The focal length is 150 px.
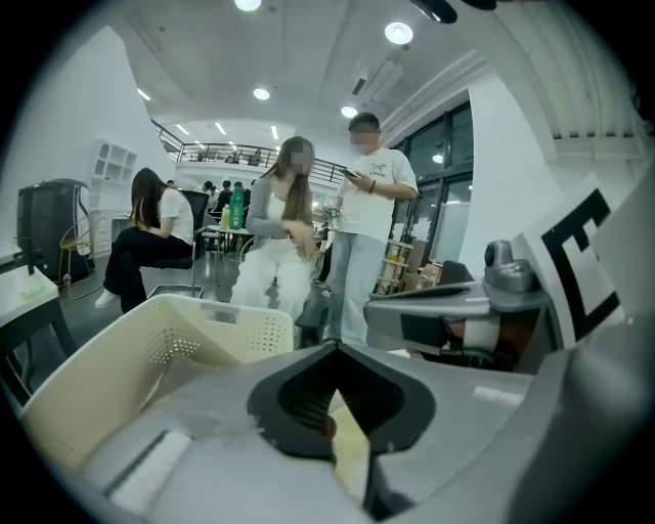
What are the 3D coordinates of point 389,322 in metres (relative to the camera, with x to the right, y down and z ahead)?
(0.042, 0.041, 0.108)

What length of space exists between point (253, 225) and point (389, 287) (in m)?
2.11

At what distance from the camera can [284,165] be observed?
75.1cm

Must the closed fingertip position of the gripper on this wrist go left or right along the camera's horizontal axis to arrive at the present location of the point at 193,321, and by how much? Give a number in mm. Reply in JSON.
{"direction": "left", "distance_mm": 259}

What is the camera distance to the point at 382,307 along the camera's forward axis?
114 mm

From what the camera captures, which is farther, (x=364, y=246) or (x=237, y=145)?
(x=237, y=145)

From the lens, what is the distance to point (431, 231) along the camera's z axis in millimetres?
2835

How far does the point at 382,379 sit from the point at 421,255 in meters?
3.52

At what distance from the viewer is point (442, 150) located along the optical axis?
8.221 ft

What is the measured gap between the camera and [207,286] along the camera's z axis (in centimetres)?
142.2

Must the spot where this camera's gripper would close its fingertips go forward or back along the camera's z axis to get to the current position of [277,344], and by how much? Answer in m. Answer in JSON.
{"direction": "forward", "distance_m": 0.141}

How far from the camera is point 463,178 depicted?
2.15 meters

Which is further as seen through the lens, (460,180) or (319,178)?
(319,178)

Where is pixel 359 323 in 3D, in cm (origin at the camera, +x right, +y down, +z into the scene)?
(15.8, 34.0, 89.4)

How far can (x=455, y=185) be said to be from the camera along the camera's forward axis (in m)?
2.35

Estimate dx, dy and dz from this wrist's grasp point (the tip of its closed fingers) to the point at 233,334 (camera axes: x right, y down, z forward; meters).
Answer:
(-0.185, 0.065, 0.124)

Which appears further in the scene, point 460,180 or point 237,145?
point 237,145

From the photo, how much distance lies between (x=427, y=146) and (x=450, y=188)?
151.5 centimetres

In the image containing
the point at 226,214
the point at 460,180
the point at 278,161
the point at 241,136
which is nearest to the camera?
the point at 278,161

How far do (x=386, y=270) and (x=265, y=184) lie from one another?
196.2 cm

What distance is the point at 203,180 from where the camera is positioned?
4.03m

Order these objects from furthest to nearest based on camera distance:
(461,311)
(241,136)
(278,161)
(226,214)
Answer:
(241,136) > (226,214) > (278,161) > (461,311)

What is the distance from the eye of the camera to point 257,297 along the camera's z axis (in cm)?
61.4

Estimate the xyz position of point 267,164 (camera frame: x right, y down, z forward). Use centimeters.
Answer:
(-236.1, -372.1, 466.4)

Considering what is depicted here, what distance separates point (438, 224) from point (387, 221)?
8.692 ft

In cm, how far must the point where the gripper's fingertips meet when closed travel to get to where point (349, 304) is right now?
81.9

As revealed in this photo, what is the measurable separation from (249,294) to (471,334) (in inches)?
26.73
